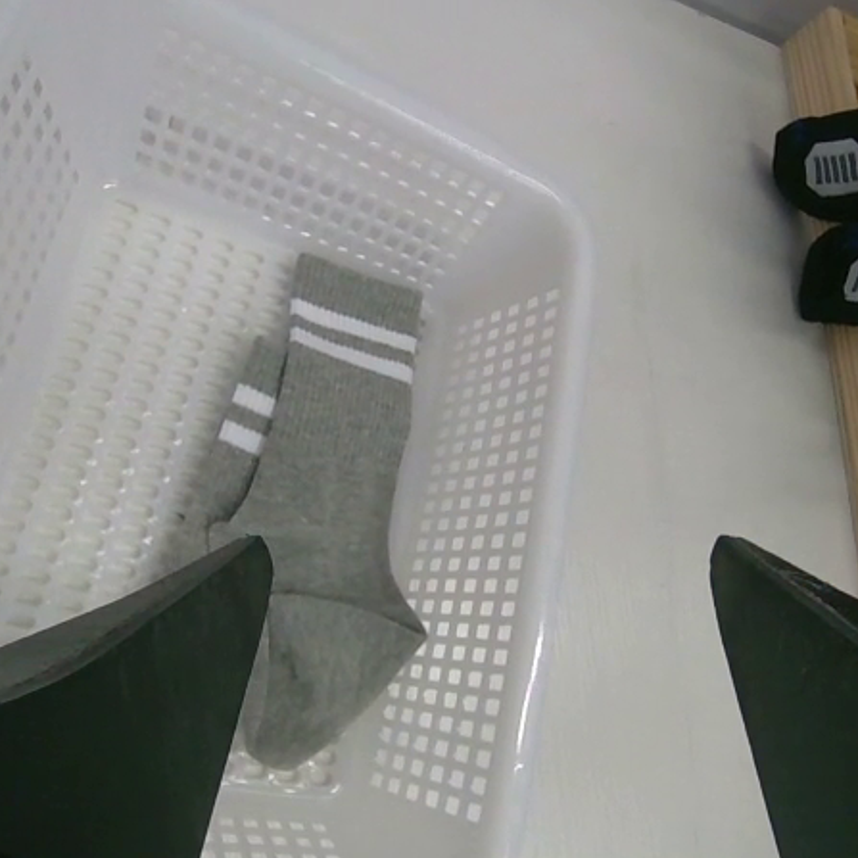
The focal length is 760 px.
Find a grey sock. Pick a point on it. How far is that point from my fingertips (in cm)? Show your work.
Where the fingertips would meet: pixel (487, 552), depth: about 14.9 cm
Grey sock: pixel (329, 492), depth: about 37.1 cm
Forward = object depth - fingertip depth = 37.1 - 14.9 = 22.2 cm
Right of the fingertips: about -8.1 cm
Down from the fingertips: about -0.4 cm
Distance = sqrt(forward^2 + right^2 + down^2) = sqrt(22.2^2 + (-8.1)^2 + (-0.4)^2) = 23.6 cm
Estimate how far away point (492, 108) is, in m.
0.508
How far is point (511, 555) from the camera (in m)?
0.338
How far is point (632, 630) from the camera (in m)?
0.473
